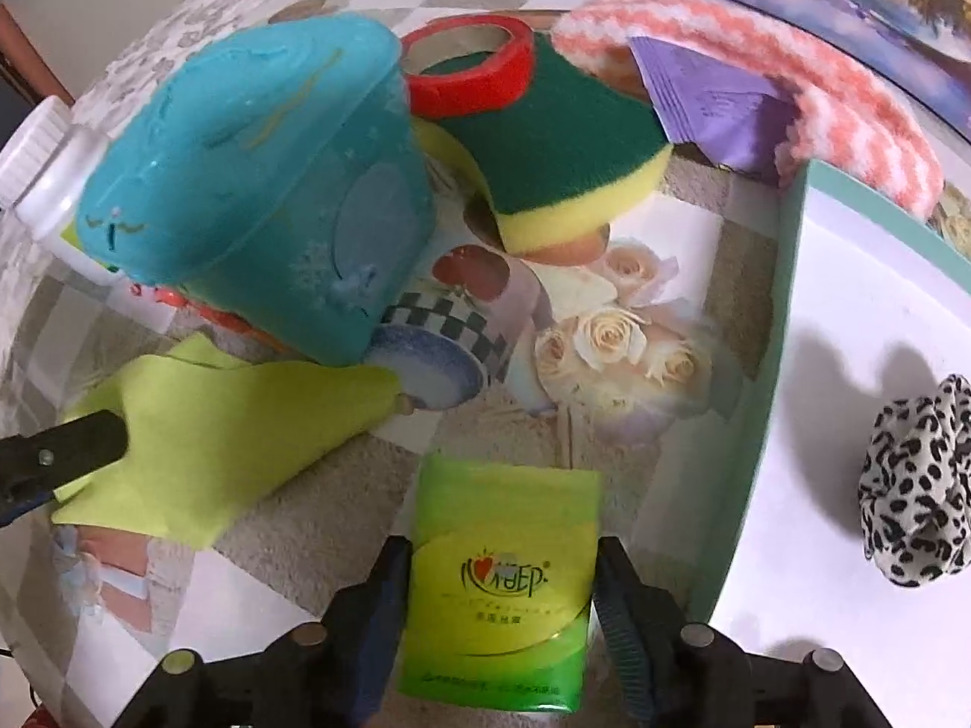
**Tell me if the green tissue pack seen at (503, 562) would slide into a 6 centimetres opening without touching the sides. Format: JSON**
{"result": true}

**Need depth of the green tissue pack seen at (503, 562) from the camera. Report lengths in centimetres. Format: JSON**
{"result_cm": 10.3}

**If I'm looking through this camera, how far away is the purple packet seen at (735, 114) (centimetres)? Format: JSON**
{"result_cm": 11.4}

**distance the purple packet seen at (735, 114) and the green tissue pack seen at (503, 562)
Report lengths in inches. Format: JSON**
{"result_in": 6.3}

